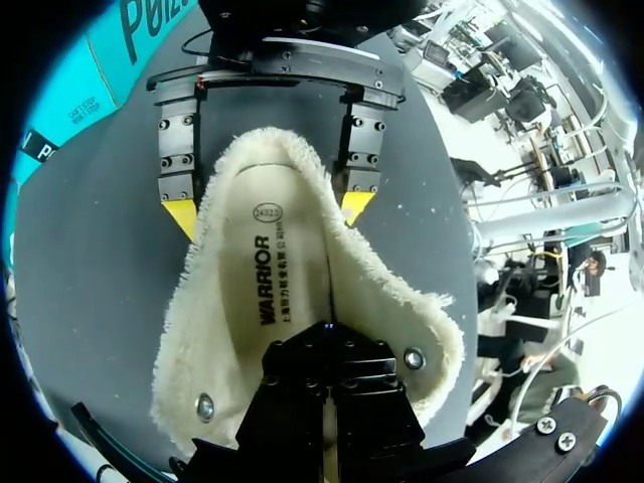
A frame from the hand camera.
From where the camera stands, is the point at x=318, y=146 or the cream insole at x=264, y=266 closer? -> Should be the cream insole at x=264, y=266.
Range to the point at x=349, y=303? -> 10.4 centimeters or so.
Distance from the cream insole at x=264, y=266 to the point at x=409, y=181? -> My estimate is 16.0 centimeters.
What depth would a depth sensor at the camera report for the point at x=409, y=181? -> About 19.5 centimeters from the camera.
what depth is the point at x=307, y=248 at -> Roughly 12.8 centimeters from the viewpoint.
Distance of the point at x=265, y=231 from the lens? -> 12.0 centimeters.
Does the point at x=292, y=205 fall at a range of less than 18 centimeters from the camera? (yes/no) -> Yes.
